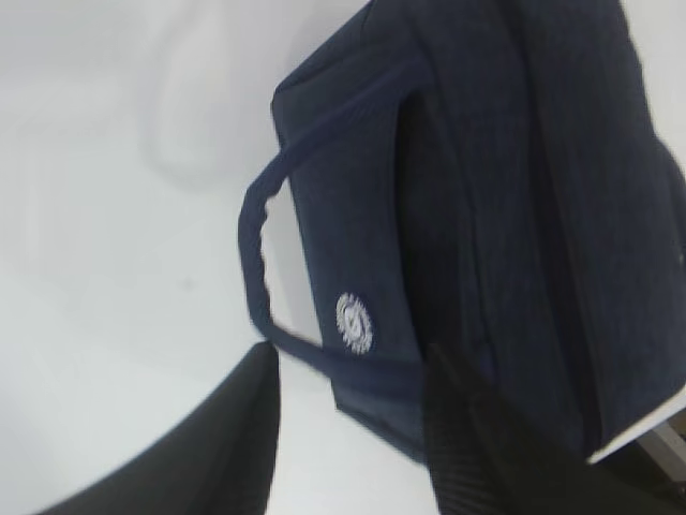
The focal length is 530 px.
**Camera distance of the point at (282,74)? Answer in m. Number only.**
0.397

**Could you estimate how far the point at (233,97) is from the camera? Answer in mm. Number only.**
397

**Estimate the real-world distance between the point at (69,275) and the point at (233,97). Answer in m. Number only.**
0.180

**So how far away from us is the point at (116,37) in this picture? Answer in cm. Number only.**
39.8

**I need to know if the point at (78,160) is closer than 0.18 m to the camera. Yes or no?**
no

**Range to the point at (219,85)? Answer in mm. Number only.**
398

